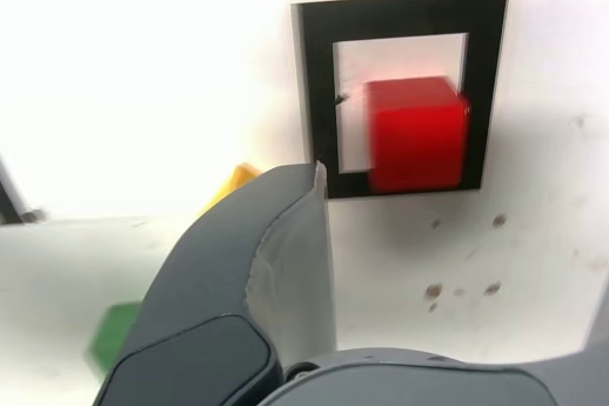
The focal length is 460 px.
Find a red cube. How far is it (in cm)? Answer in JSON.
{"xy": [415, 115], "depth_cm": 19.5}
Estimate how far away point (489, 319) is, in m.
0.322
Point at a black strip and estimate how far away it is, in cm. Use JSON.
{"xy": [473, 13], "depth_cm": 21.2}
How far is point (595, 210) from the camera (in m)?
0.273
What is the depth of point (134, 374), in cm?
6.9
